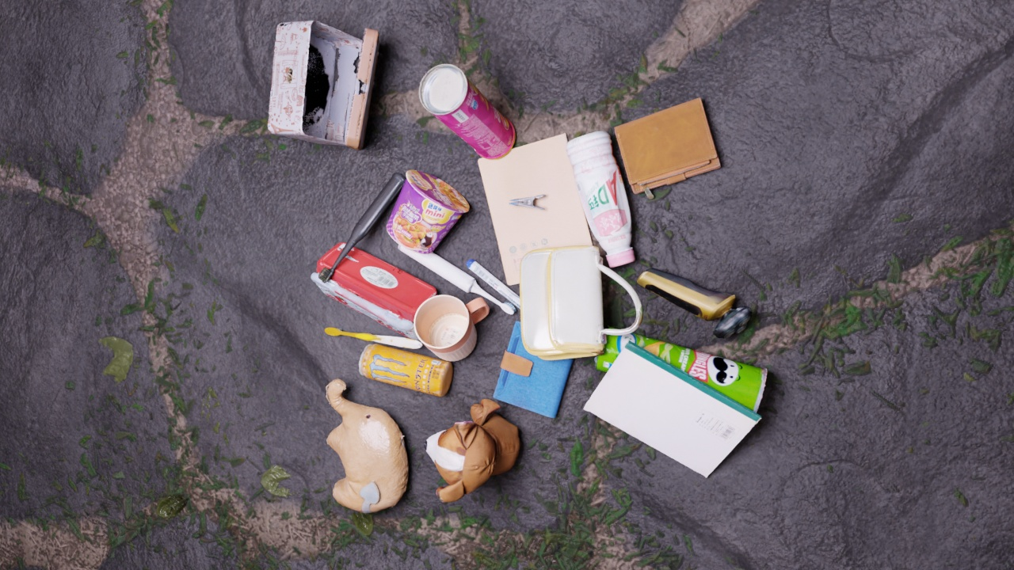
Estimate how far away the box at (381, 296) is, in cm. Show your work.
Endpoints: (317, 261), (416, 311)
Physical size ≈ 18.2 cm
Size in pixels = sqrt((416 - 317)^2 + (311 - 261)^2) = 111 px
Focal length ≈ 730 px
Depth = focal length * physical size / size in pixels = 730 * 18.2 / 111 = 119.7 cm
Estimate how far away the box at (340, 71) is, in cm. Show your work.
Endpoints: (328, 25), (311, 142)
Physical size ≈ 18.5 cm
Size in pixels = sqrt((328 - 311)^2 + (142 - 25)^2) = 118 px
Depth = focal length * physical size / size in pixels = 730 * 18.5 / 118 = 114.4 cm
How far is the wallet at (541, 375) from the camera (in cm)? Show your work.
Endpoints: (518, 321), (494, 398)
Physical size ≈ 12.6 cm
Size in pixels = sqrt((518 - 494)^2 + (398 - 321)^2) = 81 px
Depth = focal length * physical size / size in pixels = 730 * 12.6 / 81 = 113.6 cm
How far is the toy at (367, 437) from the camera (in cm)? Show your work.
Endpoints: (342, 379), (357, 511)
Physical size ≈ 21.8 cm
Size in pixels = sqrt((357 - 342)^2 + (511 - 379)^2) = 133 px
Depth = focal length * physical size / size in pixels = 730 * 21.8 / 133 = 119.7 cm
